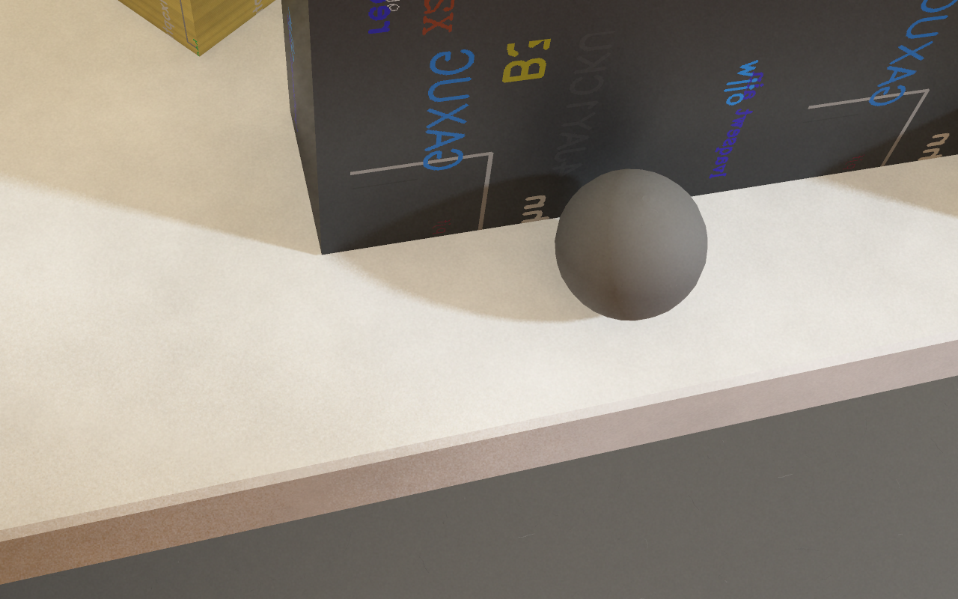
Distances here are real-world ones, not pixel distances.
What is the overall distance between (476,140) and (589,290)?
47 mm

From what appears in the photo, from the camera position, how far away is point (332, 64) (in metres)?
0.256

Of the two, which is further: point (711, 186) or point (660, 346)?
point (711, 186)

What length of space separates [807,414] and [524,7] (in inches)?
42.46

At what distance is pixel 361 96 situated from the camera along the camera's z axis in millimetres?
267

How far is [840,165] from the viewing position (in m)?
0.345

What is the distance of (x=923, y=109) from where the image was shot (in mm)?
330

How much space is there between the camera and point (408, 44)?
256 mm

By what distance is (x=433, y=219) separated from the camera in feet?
1.034

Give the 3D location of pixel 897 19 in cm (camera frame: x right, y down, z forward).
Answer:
(10.6, -7.1, 29.2)

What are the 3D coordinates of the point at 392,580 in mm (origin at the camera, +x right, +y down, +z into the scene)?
(-84, 273, 1120)

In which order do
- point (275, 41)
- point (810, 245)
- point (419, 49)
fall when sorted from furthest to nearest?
1. point (275, 41)
2. point (810, 245)
3. point (419, 49)

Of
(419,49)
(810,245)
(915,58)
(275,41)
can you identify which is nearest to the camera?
(419,49)

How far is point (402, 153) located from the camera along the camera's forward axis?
0.288m

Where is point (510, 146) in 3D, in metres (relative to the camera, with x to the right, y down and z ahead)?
(0.008, -0.039, 0.296)

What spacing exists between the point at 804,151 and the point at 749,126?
0.088 ft

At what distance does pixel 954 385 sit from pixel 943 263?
1046mm

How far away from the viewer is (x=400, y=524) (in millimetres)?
1151

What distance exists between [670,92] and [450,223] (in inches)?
2.74

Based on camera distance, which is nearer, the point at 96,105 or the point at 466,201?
the point at 466,201

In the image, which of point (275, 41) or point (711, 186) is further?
point (275, 41)

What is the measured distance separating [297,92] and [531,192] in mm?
68

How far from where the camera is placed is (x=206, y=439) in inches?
11.21
